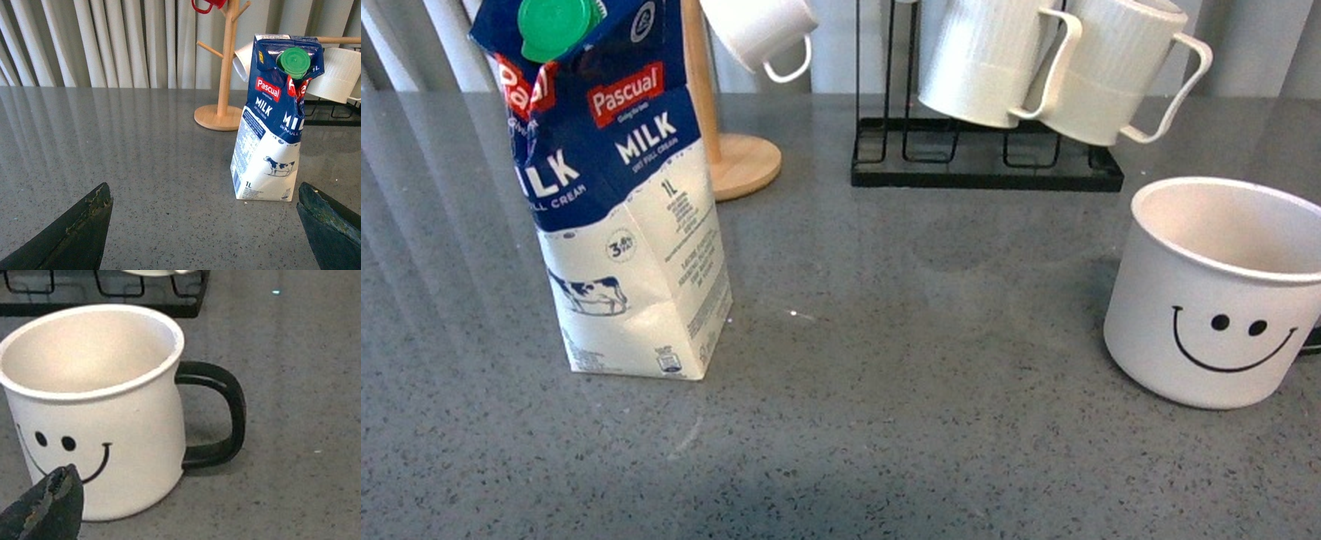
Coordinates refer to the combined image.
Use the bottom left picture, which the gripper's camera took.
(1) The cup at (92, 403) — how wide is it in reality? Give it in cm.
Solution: Probably around 10.3 cm.
